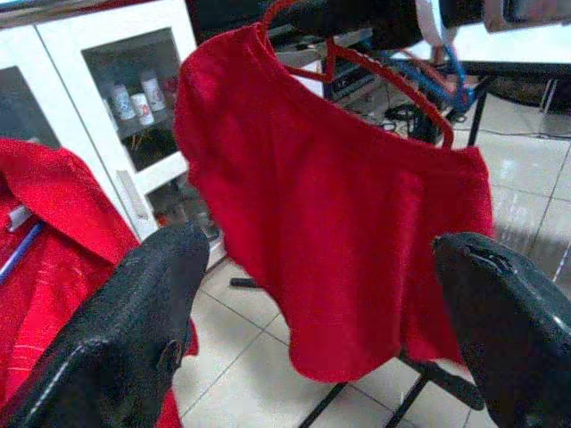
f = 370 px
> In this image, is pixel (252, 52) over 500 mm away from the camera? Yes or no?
no
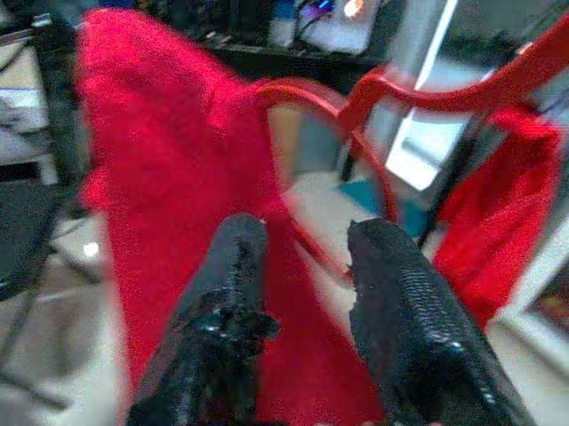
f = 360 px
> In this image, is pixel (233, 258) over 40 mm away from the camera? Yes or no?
yes
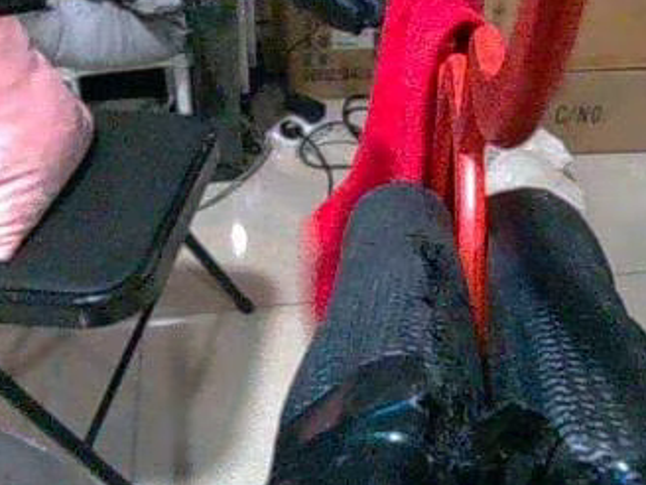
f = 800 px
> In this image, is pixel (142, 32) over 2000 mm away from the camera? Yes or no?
no
